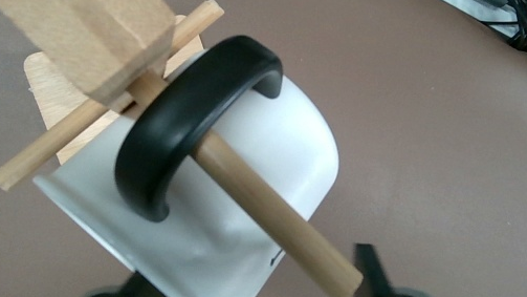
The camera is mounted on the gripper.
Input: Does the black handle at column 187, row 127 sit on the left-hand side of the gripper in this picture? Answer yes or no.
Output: yes
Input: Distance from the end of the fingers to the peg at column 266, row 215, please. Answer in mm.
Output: 72 mm
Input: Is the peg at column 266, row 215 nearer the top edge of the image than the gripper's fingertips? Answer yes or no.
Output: yes
